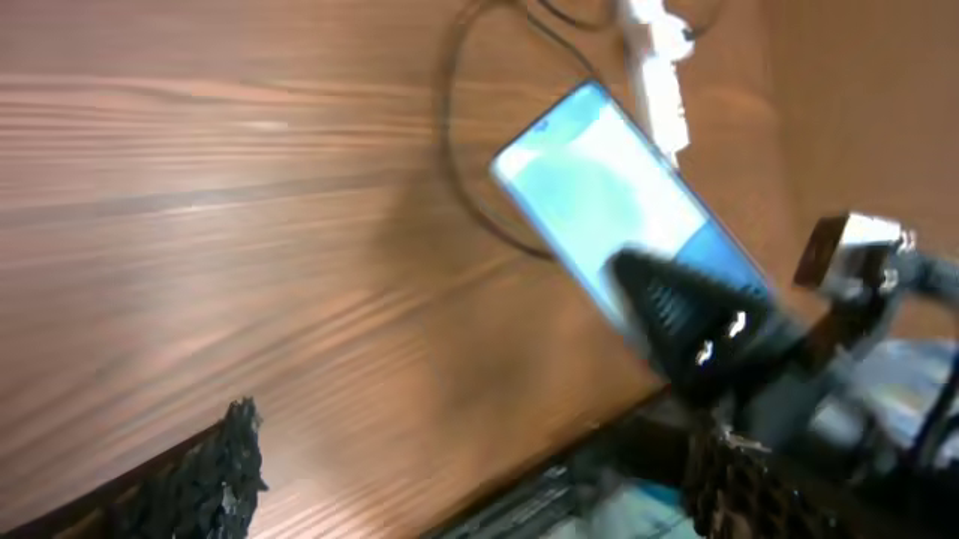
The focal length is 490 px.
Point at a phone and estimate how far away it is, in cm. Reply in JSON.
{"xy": [601, 193], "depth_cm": 26.6}
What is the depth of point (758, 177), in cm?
80.2
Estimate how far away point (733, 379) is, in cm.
23.0
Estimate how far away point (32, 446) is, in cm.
26.0
